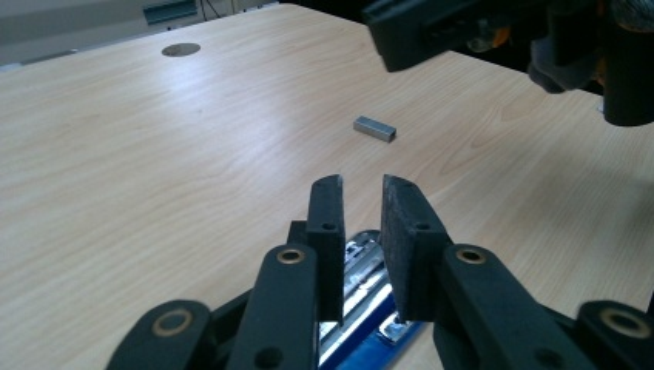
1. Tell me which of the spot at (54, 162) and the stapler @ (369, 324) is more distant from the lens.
The spot at (54, 162) is further away.
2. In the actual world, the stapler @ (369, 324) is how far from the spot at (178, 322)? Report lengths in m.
I'd say 0.112 metres.
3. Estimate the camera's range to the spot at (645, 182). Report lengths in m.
It's 0.244 metres away.
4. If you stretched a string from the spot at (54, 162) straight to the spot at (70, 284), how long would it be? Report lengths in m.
It's about 0.131 metres.
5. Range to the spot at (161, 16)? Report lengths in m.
The spot at (161, 16) sits about 1.288 metres away.
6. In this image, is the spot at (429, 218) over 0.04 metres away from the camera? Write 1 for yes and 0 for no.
1
